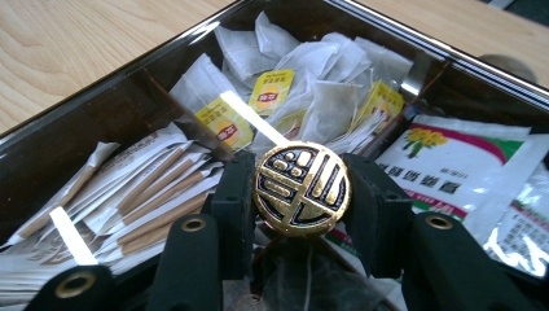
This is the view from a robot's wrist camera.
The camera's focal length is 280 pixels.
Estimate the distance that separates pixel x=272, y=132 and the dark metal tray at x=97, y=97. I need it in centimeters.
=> About 9.8 centimeters apart.
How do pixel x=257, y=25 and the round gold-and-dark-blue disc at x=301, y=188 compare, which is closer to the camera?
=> I'd say the round gold-and-dark-blue disc at x=301, y=188.
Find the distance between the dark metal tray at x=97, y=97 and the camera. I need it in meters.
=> Depth: 0.153 meters.
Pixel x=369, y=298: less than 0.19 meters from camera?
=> yes
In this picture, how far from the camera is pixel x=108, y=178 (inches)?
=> It's 5.6 inches away.
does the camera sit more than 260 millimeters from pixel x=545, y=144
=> no
